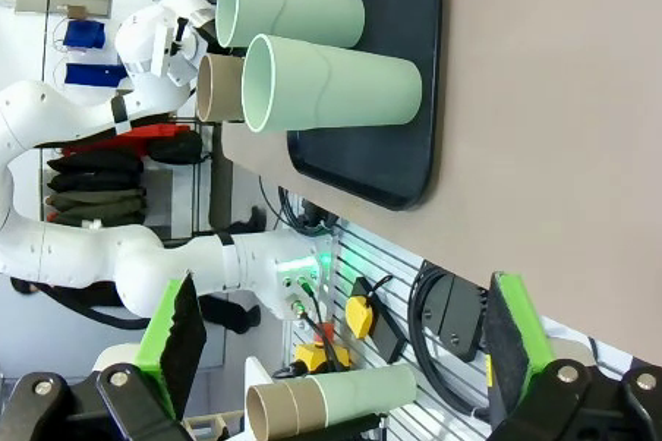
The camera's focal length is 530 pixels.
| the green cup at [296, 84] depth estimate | 43.9 cm |
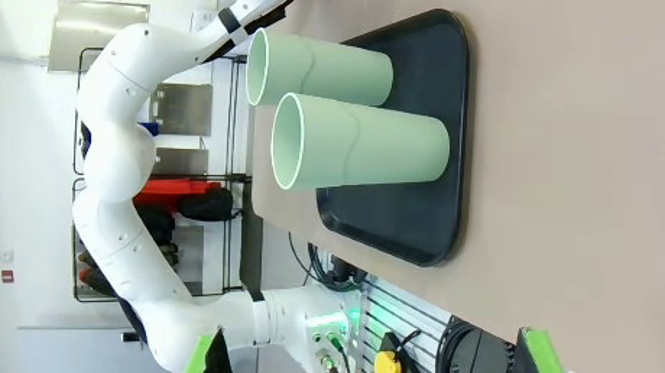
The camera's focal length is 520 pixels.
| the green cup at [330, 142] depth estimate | 44.1 cm |
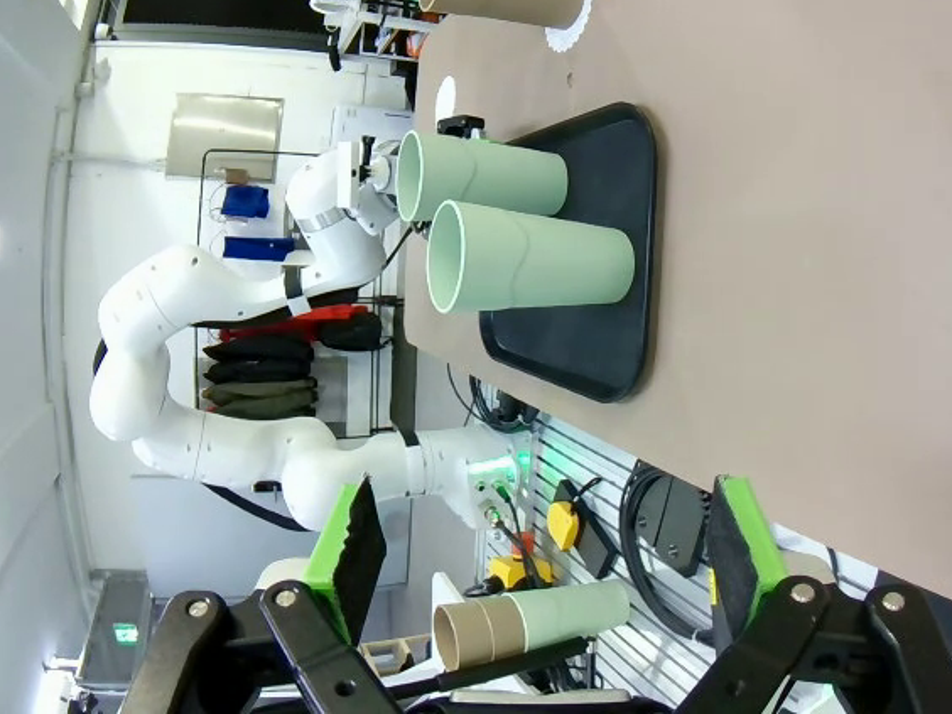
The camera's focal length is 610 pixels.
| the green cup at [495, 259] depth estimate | 44.2 cm |
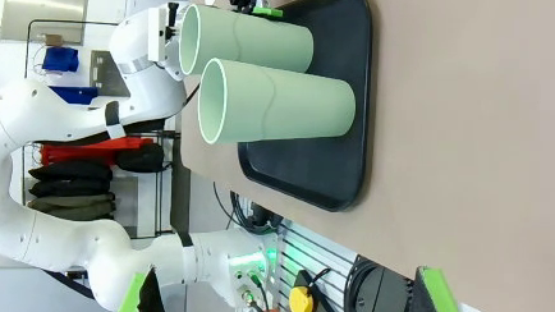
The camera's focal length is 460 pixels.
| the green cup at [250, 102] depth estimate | 44.1 cm |
